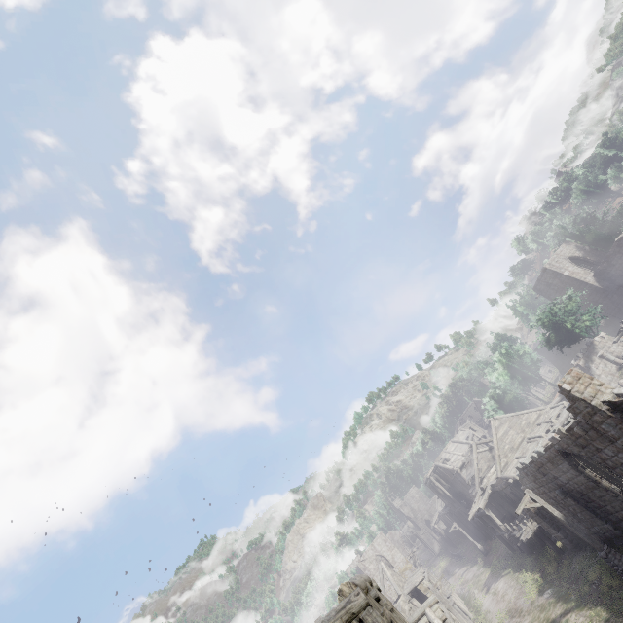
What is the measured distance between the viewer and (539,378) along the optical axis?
4000 cm

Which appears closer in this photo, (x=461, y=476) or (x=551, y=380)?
(x=461, y=476)

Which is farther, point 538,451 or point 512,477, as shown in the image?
point 512,477

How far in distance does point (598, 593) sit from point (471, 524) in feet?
122

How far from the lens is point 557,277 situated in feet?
120

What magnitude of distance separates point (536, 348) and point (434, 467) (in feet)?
77.5

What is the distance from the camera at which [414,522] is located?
70.4 metres

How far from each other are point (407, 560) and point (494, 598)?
22745 millimetres

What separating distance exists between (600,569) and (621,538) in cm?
222

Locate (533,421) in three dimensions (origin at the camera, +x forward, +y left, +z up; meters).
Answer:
(29.94, -21.38, -10.52)

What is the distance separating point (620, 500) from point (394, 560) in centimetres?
4315

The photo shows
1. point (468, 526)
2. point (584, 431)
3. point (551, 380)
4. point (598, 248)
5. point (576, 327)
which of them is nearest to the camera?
point (584, 431)

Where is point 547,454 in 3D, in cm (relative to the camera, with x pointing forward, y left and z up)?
(1705, -1292, -780)

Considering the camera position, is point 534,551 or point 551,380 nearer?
point 534,551

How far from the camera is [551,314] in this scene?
3228 cm

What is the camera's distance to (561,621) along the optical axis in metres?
16.9

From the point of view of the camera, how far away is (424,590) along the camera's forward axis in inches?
1762

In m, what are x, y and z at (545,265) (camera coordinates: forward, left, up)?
(37.16, -27.93, 5.52)

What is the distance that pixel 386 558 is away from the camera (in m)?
47.8

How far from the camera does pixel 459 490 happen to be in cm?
4766

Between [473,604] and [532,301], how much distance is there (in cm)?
4763

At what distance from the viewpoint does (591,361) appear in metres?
28.0

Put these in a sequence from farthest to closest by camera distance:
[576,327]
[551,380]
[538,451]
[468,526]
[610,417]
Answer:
[551,380]
[468,526]
[576,327]
[538,451]
[610,417]
